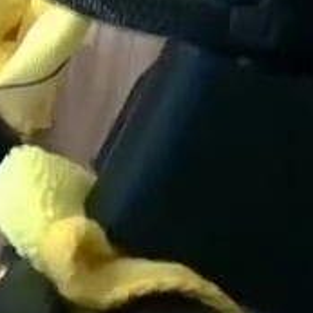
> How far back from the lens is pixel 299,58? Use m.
0.136 metres
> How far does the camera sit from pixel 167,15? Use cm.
12.8 centimetres
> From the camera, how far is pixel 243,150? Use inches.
5.1 inches
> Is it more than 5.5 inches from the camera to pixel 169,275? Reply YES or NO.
NO
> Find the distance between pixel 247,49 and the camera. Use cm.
13.1 centimetres
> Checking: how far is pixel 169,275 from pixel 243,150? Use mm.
49 millimetres
